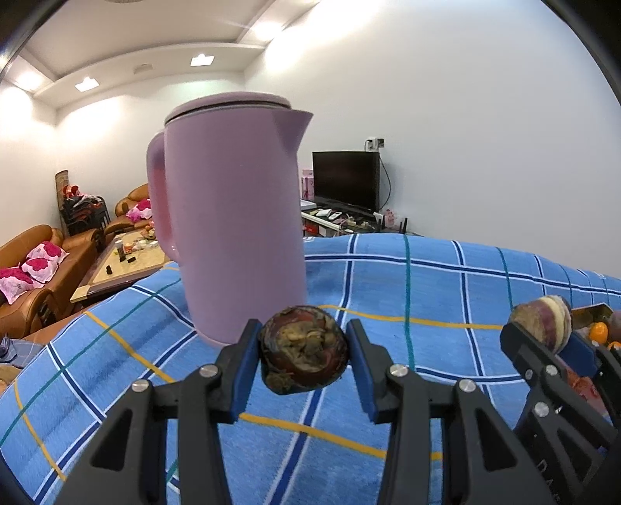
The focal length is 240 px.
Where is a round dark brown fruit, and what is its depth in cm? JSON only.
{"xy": [303, 350], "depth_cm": 9.6}
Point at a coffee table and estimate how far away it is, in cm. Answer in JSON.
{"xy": [124, 264], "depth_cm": 121.4}
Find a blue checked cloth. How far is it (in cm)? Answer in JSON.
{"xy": [427, 280], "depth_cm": 26.8}
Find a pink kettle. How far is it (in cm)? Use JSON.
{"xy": [233, 218], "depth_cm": 17.2}
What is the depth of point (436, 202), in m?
1.317
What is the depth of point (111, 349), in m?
0.174
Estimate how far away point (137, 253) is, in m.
1.362
